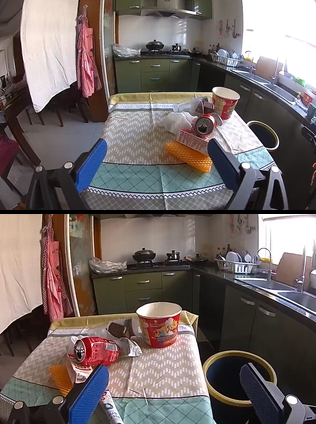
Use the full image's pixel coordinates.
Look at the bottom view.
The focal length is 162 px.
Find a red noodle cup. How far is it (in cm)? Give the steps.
Position in the image: (159, 323)
Opposite edges: (140, 327), (179, 322)
Span in the image = sqrt((179 - 140)^2 + (327 - 322)^2) = 39 px
Physical span: about 11.6 cm
Distance = focal length * physical span / span in the image = 162 * 11.6 / 39 = 48.2 cm
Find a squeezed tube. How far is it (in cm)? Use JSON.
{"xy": [112, 411], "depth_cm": 24.6}
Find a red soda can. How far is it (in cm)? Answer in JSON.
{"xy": [96, 352], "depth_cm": 34.7}
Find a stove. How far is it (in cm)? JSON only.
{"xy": [158, 263], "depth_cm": 206.9}
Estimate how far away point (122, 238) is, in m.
2.111
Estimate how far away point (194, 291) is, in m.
2.002
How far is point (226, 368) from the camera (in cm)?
52.6
